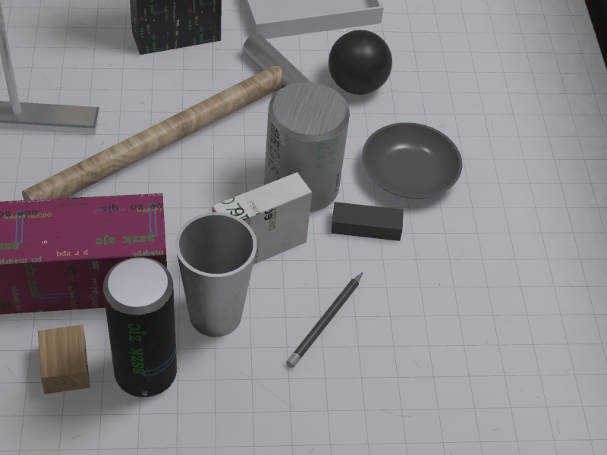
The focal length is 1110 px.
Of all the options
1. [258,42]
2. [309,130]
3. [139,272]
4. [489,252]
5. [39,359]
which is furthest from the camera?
[258,42]

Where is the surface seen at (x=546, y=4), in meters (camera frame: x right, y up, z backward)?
(0.282, 0.259, -1.282)

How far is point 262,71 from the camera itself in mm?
1149

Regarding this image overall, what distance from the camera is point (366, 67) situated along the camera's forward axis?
112.1 cm

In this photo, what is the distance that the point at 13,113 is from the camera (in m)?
1.10

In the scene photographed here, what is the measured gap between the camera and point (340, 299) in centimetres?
99.7

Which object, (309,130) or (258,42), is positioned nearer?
(309,130)

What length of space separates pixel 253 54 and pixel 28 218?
33.8cm

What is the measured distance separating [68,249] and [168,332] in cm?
12.5

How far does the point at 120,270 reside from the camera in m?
0.85

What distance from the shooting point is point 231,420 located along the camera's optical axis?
0.92 meters

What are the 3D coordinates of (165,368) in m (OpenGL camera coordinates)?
(-0.113, -0.115, -0.906)

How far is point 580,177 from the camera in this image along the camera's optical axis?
1.12 meters

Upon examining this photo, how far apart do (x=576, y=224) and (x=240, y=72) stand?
0.38 metres

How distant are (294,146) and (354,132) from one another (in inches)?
6.33

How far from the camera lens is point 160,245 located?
36.93 inches

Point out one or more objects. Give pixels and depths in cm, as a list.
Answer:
- block [63, 359]: 91.9 cm
- hammer [176, 124]: 109.4 cm
- bowl [412, 160]: 111.3 cm
- ball [360, 62]: 112.0 cm

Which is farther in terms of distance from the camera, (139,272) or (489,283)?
(489,283)
